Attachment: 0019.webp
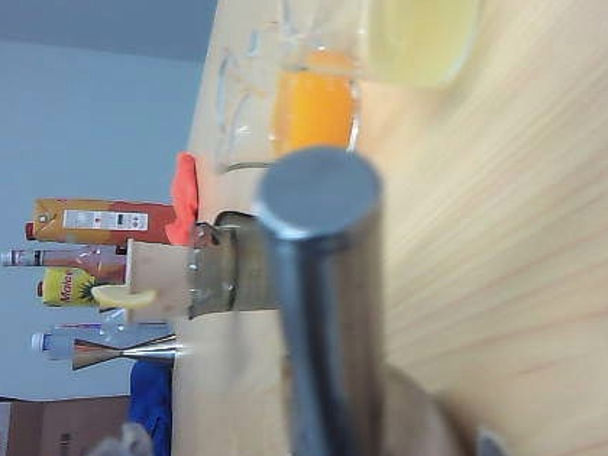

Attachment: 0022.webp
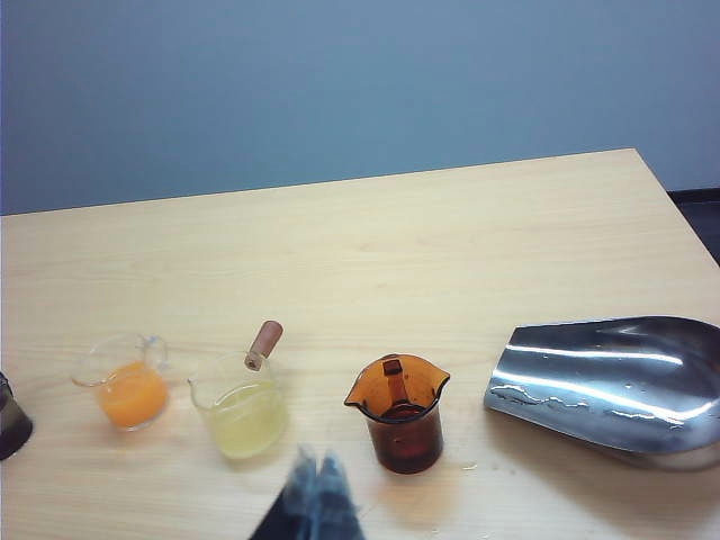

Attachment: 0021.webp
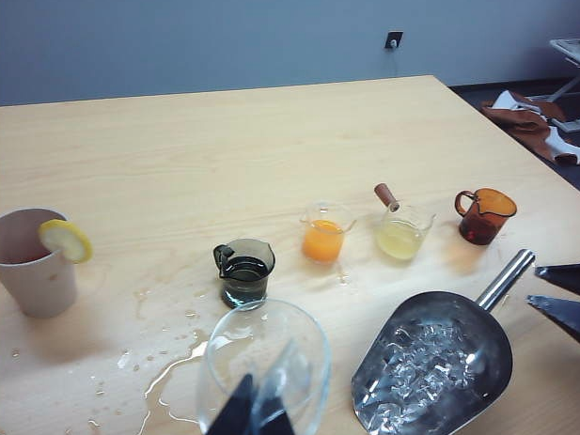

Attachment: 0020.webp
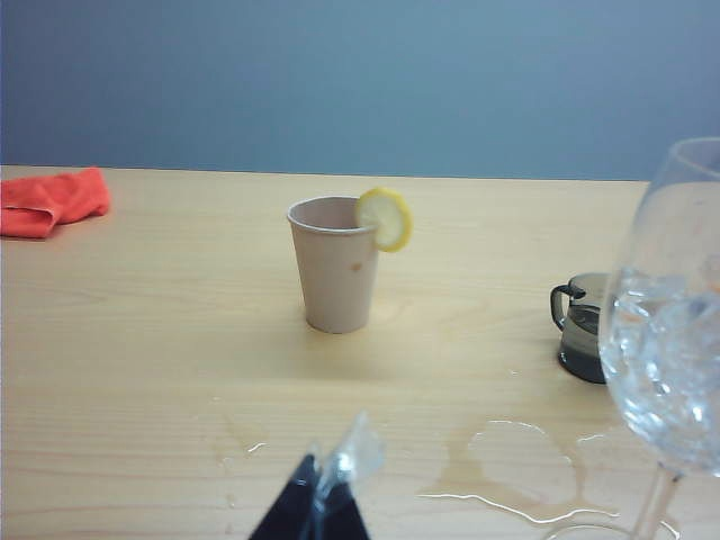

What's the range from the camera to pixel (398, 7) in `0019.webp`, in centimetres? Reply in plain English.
Close to 20.1 cm.
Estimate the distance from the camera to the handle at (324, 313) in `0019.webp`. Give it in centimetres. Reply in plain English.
I'd say 10.3 cm.
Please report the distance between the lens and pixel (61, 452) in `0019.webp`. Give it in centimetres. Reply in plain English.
About 130.5 cm.
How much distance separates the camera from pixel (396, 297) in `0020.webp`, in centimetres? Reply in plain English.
The camera is 46.4 cm from pixel (396, 297) in `0020.webp`.
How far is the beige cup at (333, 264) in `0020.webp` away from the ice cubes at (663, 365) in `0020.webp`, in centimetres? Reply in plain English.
Close to 24.9 cm.
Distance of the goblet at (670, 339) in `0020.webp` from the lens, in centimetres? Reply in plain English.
I'd say 15.4 cm.
